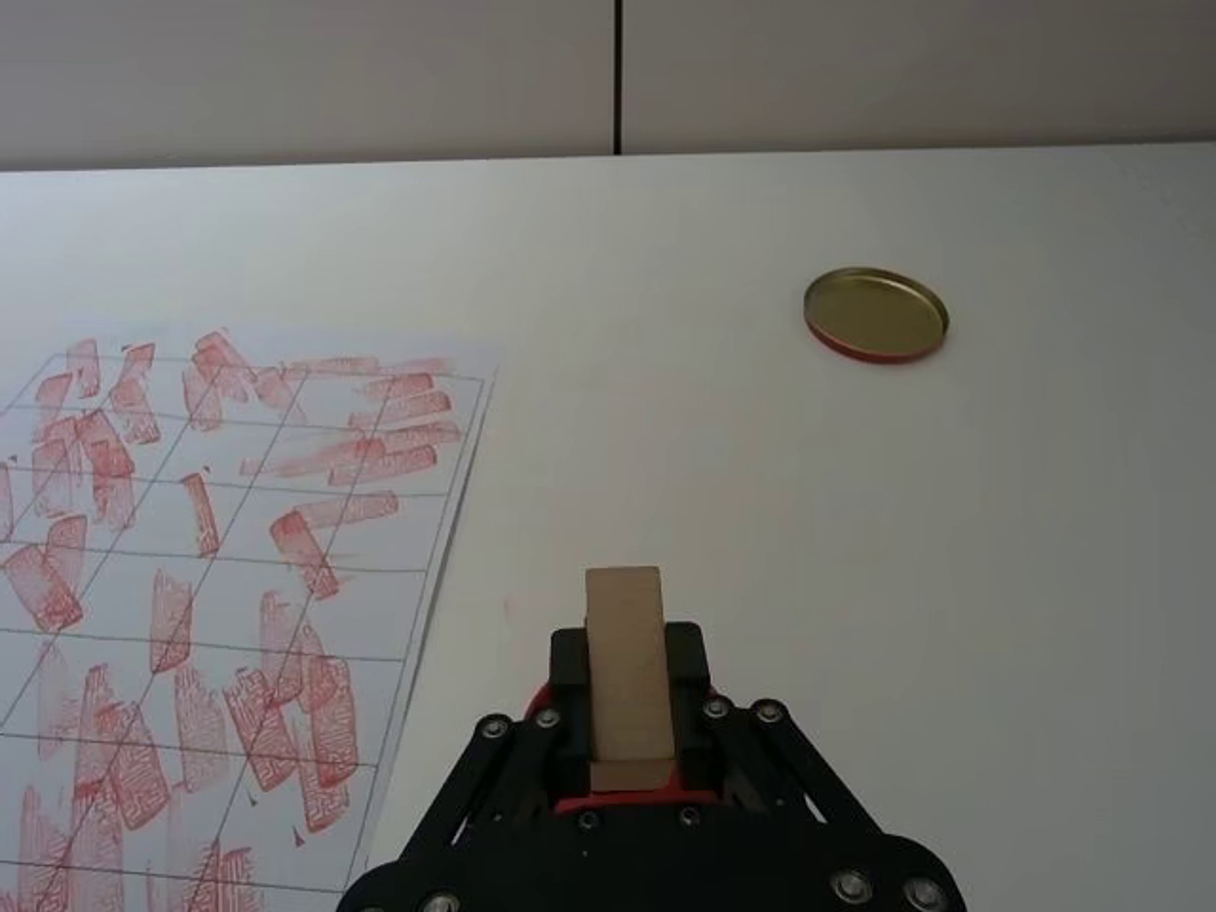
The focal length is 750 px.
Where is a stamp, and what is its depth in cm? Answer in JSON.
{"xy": [627, 679], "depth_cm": 15.9}
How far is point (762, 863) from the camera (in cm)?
10.7
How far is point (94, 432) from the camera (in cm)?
30.1
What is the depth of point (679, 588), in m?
0.263
